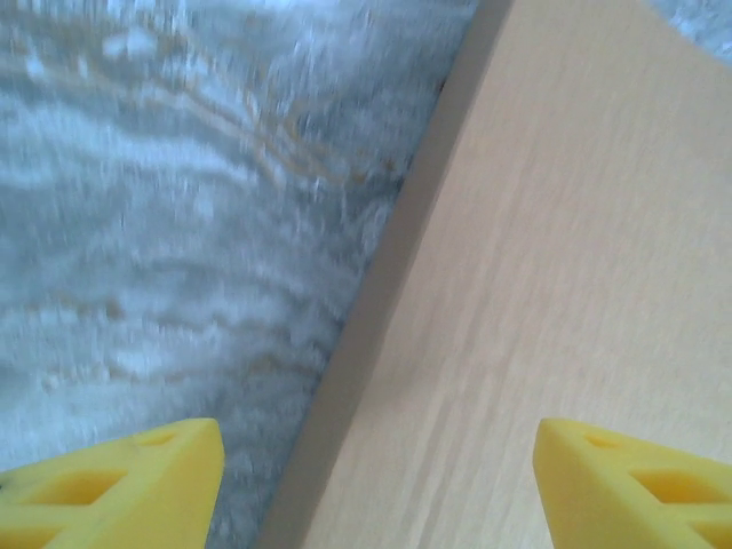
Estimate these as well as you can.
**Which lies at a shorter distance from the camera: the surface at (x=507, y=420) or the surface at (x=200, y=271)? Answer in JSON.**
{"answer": "surface at (x=507, y=420)"}

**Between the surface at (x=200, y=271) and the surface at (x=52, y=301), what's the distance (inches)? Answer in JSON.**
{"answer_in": 1.7}

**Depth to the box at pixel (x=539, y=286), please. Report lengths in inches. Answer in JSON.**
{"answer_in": 5.3}

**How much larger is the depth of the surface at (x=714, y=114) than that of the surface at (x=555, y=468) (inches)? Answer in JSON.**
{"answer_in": 3.7}

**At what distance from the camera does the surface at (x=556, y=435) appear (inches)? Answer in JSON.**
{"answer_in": 3.3}

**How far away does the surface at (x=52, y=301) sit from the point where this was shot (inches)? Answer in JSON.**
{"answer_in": 5.2}

